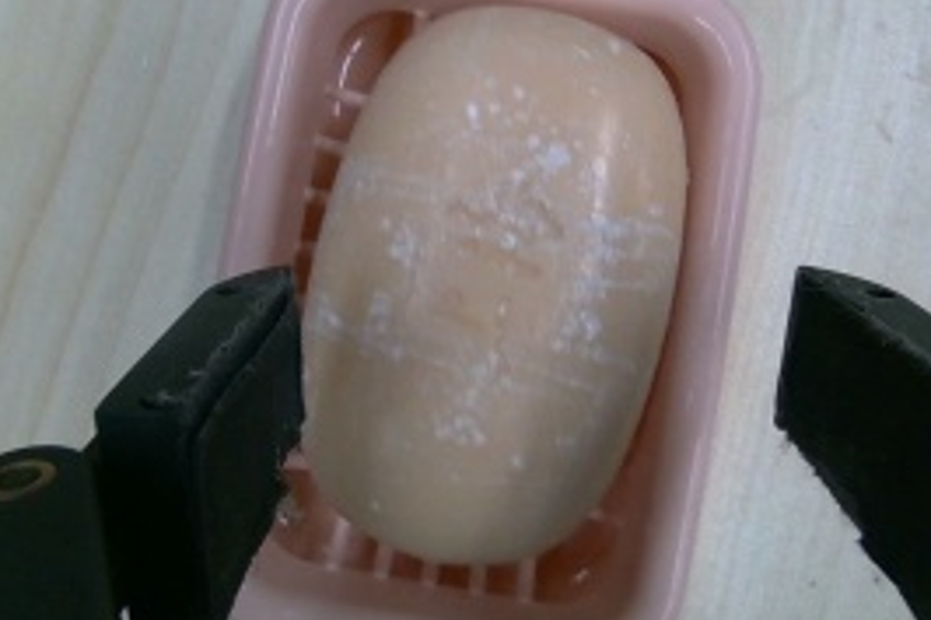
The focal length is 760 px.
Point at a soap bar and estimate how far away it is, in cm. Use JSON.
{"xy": [498, 246], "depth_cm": 11.4}
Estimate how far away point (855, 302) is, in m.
0.09
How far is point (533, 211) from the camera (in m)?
0.12
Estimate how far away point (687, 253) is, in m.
0.13
